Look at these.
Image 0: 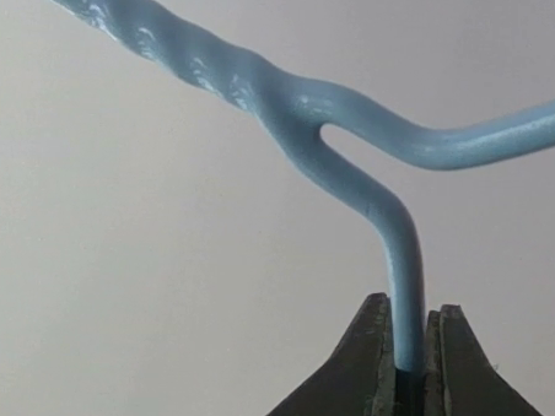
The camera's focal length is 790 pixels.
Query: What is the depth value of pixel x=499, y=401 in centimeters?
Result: ~9.0 centimetres
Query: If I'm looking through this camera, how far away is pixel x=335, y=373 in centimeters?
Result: ~10.4 centimetres
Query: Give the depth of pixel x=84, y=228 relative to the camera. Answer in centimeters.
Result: ~82.1 centimetres
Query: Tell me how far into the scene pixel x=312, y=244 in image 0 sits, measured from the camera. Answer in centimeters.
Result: ~79.2 centimetres
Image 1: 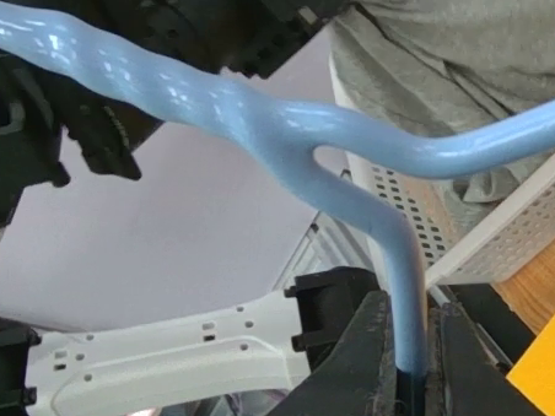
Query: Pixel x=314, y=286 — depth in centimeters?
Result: ~60.2 centimetres
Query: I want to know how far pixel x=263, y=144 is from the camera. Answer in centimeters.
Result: ~9.6 centimetres
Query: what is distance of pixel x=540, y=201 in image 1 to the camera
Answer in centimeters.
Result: ~50.5 centimetres
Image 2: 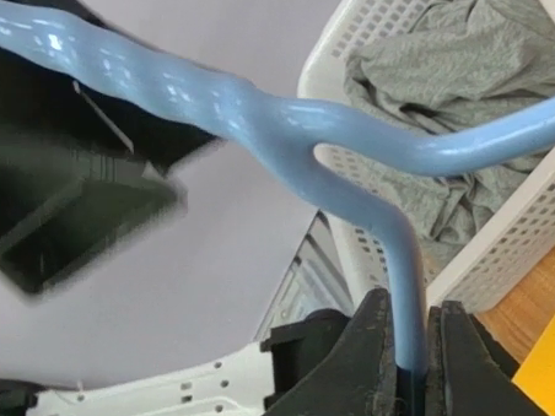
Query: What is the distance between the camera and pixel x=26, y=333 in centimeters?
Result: ~88.4 centimetres
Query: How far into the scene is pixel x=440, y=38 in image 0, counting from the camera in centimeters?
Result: ~76.2 centimetres
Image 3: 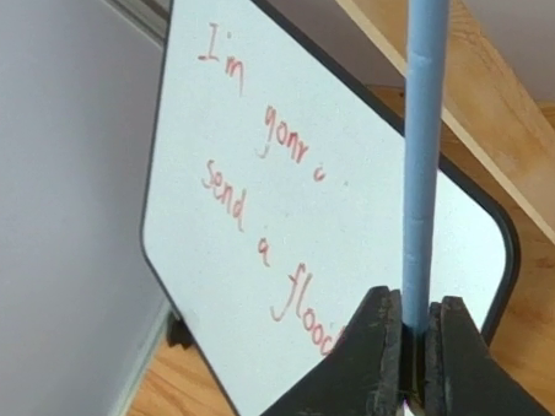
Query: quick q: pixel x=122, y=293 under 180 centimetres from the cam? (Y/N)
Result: Y
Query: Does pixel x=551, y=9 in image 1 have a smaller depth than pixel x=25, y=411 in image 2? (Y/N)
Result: Y
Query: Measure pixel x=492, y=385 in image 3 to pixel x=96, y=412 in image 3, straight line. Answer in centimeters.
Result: ~76.9 centimetres
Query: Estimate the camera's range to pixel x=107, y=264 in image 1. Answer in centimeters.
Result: ~90.8 centimetres
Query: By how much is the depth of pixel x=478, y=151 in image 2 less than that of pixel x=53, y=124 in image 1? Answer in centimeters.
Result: 32.8 centimetres
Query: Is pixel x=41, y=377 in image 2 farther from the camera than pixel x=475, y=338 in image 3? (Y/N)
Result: Y
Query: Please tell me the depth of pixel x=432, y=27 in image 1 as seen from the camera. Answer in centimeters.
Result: ~58.2 centimetres
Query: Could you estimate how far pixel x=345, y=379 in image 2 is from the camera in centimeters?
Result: ~10.1 centimetres
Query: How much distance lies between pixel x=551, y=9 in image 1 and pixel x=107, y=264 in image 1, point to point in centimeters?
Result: ~56.5 centimetres
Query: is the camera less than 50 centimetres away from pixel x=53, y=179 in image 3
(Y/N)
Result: N
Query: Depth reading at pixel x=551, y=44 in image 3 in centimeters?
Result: ~52.3 centimetres
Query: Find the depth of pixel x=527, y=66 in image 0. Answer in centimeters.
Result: ~75.2 centimetres
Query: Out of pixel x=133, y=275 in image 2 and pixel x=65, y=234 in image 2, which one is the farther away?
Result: pixel x=133, y=275 in image 2
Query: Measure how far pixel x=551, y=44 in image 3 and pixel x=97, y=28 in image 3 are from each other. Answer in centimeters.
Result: ~41.7 centimetres
